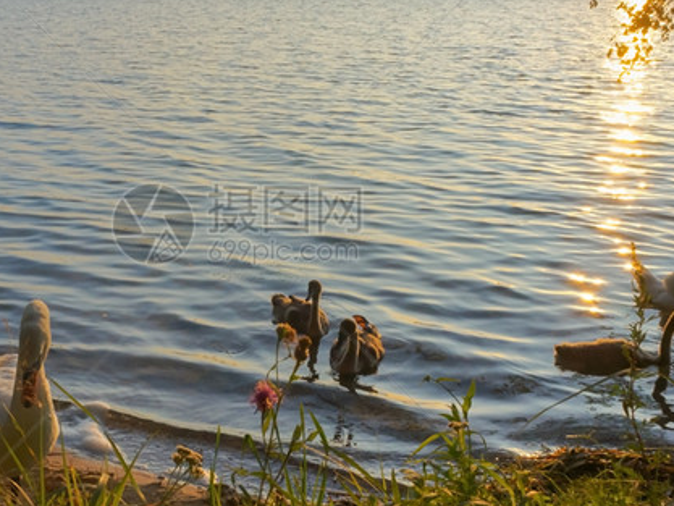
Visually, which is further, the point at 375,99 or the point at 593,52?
the point at 593,52

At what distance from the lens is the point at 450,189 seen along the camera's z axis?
1691 cm

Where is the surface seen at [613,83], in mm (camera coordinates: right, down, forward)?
(8812, -5457, 34973)

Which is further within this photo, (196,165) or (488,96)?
(488,96)

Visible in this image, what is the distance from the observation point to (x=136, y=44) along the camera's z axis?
48.1 m

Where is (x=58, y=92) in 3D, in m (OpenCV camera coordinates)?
(-7.74, -4.46, 29.00)

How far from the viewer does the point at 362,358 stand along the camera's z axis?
9322 mm

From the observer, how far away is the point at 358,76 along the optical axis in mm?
34672

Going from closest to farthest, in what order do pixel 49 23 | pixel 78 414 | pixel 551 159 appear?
1. pixel 78 414
2. pixel 551 159
3. pixel 49 23

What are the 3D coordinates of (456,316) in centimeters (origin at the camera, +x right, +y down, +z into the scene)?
(119, 63, 1091)

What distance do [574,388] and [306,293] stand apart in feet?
11.9

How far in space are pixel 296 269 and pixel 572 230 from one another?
4.14 meters

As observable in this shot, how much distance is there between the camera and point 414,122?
964 inches

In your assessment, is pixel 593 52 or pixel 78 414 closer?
pixel 78 414

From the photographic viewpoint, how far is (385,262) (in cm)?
1291

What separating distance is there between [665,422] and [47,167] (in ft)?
40.8

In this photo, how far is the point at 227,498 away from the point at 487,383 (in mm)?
3497

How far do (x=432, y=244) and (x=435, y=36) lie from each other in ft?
150

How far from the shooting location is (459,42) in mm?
52508

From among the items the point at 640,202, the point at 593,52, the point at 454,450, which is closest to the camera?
the point at 454,450

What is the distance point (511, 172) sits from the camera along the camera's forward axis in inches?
730

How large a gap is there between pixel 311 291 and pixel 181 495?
4268 millimetres

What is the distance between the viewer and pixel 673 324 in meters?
9.23
